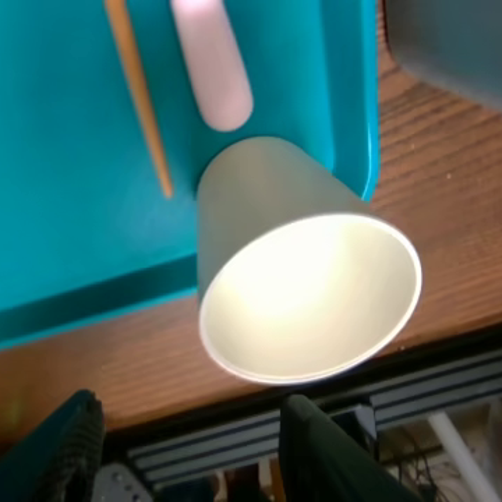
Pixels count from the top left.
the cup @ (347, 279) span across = 3 in
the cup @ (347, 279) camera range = 7 in
